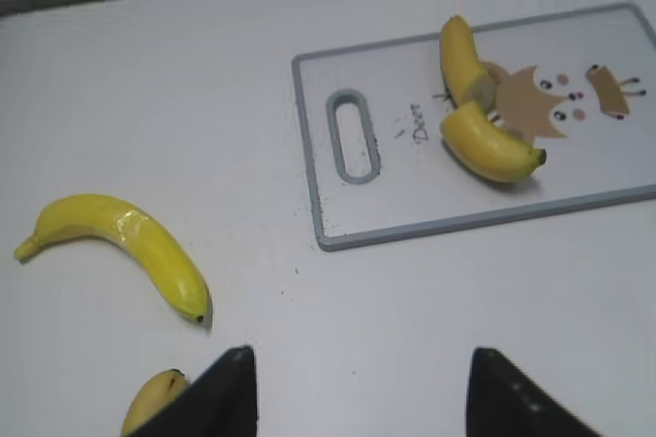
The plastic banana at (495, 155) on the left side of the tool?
No
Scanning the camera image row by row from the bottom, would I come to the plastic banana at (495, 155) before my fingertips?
No
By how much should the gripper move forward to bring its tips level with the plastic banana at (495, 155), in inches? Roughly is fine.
13in
